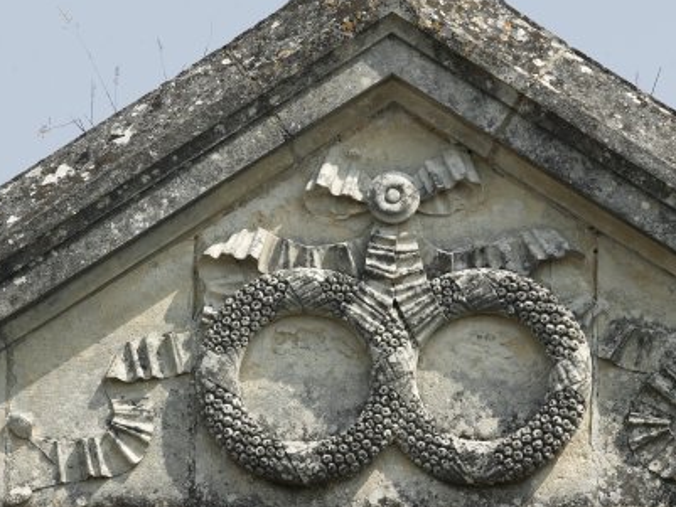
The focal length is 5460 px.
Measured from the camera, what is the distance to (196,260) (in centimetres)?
1927

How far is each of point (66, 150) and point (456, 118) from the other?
138 cm

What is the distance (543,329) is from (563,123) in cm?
73

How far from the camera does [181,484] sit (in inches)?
744

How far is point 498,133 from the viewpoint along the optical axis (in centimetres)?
1901

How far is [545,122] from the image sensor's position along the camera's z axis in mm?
18874

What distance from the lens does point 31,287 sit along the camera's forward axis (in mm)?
18878

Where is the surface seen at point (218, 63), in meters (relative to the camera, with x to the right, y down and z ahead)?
(-0.42, -0.67, 19.35)

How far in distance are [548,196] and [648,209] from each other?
0.52m

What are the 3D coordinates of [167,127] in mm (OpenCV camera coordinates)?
(-594, -441, 19081)

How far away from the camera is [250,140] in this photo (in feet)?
62.6

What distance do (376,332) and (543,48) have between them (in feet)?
3.99

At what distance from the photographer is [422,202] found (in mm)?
19265

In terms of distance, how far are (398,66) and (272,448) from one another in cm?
146

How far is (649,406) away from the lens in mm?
18871

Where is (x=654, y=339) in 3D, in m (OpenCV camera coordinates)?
(1.10, 0.30, 18.96)

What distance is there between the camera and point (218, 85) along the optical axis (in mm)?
19190

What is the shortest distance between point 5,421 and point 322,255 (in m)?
1.26
